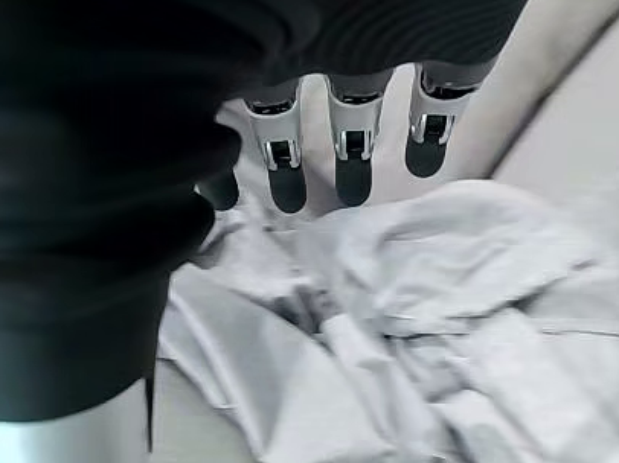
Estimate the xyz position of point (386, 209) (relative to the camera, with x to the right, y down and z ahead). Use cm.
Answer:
(5.3, -1.5, 32.9)

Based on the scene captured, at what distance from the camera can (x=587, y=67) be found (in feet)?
1.494

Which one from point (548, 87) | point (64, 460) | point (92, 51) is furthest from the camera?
point (548, 87)

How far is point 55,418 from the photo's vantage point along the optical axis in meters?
0.068

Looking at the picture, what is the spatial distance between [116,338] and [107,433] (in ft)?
0.058

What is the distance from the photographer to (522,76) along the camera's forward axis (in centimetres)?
46.0

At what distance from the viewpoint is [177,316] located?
31.4 centimetres

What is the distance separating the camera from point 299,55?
0.283 feet

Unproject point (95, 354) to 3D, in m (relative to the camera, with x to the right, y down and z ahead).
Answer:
(-0.029, 0.017, 0.066)

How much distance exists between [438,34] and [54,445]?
9.3 cm

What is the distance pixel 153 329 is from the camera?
0.076 meters

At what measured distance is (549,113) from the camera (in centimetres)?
45.3

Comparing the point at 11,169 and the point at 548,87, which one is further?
the point at 548,87

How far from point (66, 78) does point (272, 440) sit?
269 mm

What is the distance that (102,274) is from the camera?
63 mm

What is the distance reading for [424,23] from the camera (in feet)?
0.275

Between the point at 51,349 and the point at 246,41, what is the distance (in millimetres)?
48

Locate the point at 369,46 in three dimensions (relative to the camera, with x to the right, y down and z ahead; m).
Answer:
(0.011, -0.034, 0.089)

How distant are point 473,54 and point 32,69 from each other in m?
0.083

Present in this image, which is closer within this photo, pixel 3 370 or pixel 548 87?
pixel 3 370

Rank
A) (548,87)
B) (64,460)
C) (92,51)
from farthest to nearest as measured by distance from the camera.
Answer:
(548,87)
(64,460)
(92,51)

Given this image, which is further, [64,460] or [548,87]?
[548,87]

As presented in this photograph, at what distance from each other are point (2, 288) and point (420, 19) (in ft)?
0.244
